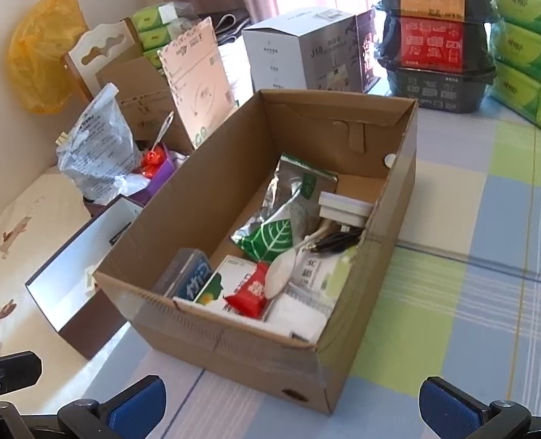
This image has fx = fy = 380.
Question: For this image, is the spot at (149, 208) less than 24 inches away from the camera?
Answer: yep

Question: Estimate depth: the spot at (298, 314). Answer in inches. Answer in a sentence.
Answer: The spot at (298, 314) sits about 12.8 inches away.

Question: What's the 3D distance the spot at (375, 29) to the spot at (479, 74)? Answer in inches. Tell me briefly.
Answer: approx 8.2 inches

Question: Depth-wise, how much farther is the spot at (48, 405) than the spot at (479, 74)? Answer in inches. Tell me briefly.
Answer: Roughly 4.9 inches farther from the camera.

